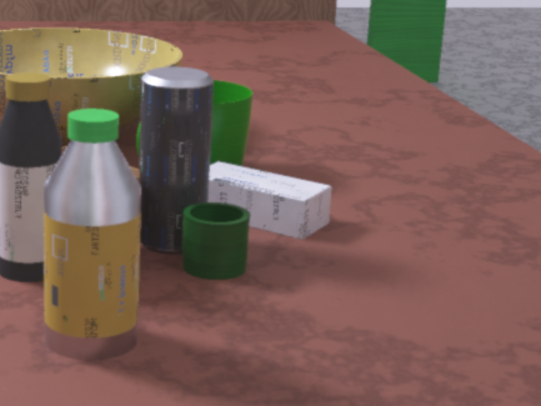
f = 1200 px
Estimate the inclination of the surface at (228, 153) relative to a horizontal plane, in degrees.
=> Approx. 83 degrees.
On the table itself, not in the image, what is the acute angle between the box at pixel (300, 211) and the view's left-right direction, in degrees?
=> Approx. 28 degrees.
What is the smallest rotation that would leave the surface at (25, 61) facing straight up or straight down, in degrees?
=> Approx. 60 degrees.
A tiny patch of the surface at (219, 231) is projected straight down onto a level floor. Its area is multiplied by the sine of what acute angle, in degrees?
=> Approx. 1 degree.
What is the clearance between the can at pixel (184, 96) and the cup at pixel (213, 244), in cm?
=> Approx. 0.6 centimeters.
